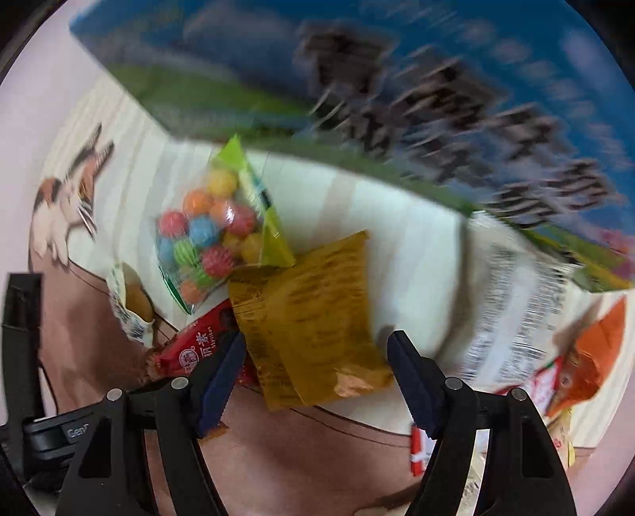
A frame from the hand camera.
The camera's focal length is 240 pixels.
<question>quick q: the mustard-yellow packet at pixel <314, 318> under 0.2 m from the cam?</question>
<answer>yes</answer>
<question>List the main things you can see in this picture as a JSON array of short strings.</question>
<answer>["clear bag of colorful balls", "mustard-yellow packet", "white printed packet", "red packet", "orange packet", "blue and green picture box or panel", "round surface with an animal picture", "black gripper fingers"]</answer>
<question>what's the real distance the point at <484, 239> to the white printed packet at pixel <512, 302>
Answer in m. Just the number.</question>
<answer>0.034</answer>
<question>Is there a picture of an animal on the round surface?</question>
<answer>Yes, there is.</answer>
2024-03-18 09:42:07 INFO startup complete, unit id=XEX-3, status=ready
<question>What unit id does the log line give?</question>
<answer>XEX-3</answer>
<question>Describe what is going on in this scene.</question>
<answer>A black two-fingered gripper is held over a round, pale surface with several small packets and wrappers scattered on it. A large blue and green printed panel, possibly a box, covers part of the view.</answer>
